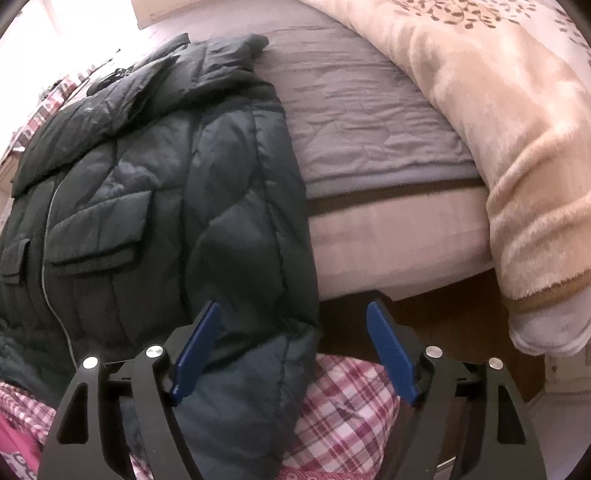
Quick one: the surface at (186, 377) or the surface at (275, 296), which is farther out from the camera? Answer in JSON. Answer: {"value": "surface at (275, 296)"}
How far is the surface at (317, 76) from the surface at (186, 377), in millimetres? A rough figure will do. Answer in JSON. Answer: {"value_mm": 296}
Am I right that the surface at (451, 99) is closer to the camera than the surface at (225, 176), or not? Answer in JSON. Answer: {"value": false}
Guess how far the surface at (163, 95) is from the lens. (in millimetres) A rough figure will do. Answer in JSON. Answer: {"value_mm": 185}
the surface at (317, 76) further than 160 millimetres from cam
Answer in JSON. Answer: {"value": true}
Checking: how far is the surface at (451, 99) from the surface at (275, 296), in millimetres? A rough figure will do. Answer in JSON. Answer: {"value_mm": 248}
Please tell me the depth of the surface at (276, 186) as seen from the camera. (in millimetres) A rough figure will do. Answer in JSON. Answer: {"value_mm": 149}
